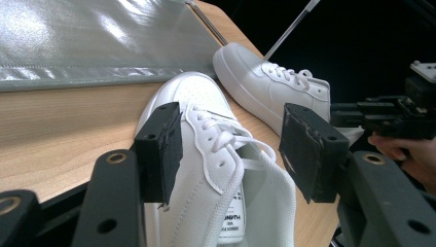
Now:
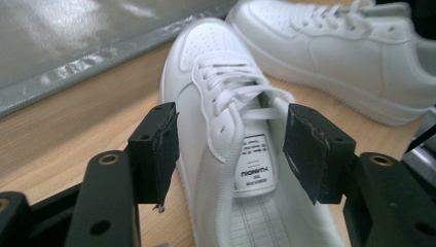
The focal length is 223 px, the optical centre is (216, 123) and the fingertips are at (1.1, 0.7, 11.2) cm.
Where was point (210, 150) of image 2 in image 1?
[206, 181]
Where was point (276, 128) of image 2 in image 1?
[252, 179]
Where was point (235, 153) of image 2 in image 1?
[235, 187]
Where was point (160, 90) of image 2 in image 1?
[141, 120]
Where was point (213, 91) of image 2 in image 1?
[208, 131]
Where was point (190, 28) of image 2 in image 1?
[186, 76]
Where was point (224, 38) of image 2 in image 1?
[214, 93]
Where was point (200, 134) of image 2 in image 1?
[193, 167]
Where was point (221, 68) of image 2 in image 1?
[214, 115]
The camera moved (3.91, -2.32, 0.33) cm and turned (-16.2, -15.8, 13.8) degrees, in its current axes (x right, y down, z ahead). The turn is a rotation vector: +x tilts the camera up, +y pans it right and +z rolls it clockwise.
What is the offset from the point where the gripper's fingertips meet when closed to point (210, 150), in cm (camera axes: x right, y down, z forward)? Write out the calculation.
Same point in image 1: (206, 181)
Lens distortion: small
Without the rotation = (206, 181) rotated by (16.2, 15.8, -13.8) degrees = (274, 111)
Disparity in x = 274 - 210 = 64 px
Pixels from centre = 274 - 216 = 58 px
Depth = (focal length * move right - pixels from centre * move ahead) / disparity = (223 * 3.91 - 58 * 0.33) / 64 = (871.93 - 19.14) / 64 = 852.79 / 64 = 13.3 cm
Right of the camera = (x - centre x) * depth / focal length = (210 - 216) * 13.3 / 223 = -0.4 cm
Down from the camera = (y - centre y) * depth / focal length = (150 - 123) * 13.3 / 223 = 1.6 cm
Offset = (right, down, depth) - fingertips = (-0.4, 1.6, 13.3) - (1.1, 0.7, 11.2) = (-1.5, 0.9, 2.1) cm
Between the fingers? no
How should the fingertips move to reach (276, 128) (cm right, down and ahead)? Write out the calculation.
Same point in image 1: (252, 179)
Lens distortion: small
Without the rotation = (252, 179) rotated by (16.2, 15.8, -13.8) degrees = (324, 99)
Disparity in x = 324 - 276 = 48 px
Pixels from centre = 324 - 216 = 108 px
Depth = (focal length * move right - pixels from centre * move ahead) / disparity = (223 * 3.91 - 108 * 0.33) / 48 = (871.93 - 35.64) / 48 = 836.29 / 48 = 17.4 cm
Right of the camera = (x - centre x) * depth / focal length = (276 - 216) * 17.4 / 223 = 4.7 cm
Down from the camera = (y - centre y) * depth / focal length = (128 - 123) * 17.4 / 223 = 0.4 cm
Offset = (right, down, depth) - fingertips = (4.7, 0.4, 17.4) - (1.1, 0.7, 11.2) = (3.6, -0.3, 6.2) cm
Between the fingers? no
